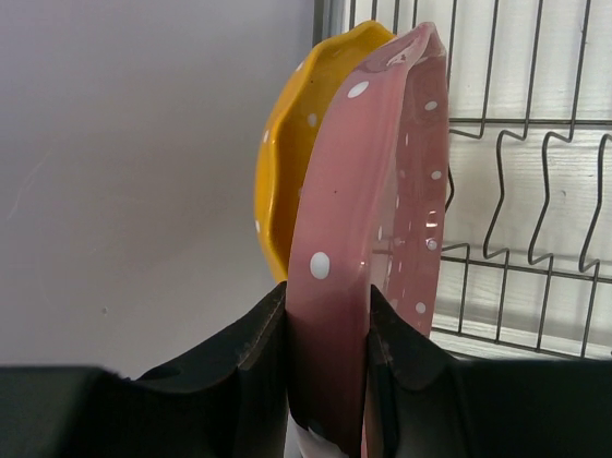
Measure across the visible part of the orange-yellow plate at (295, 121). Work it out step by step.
True size ≈ 12.2 cm
Edge pixels: (259, 240), (352, 29)
Apparent size = sqrt((352 - 259)^2 + (240 - 29)^2) = 231 px
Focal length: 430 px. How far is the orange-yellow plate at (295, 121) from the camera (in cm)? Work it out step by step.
Depth = focal length * true size / apparent size = 430 * 12.2 / 231 = 22.7 cm
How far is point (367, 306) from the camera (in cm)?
10.5
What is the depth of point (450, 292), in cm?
36.8
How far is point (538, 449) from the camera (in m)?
0.030
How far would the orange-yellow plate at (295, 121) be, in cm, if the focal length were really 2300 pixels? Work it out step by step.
Depth = focal length * true size / apparent size = 2300 * 12.2 / 231 = 121.5 cm
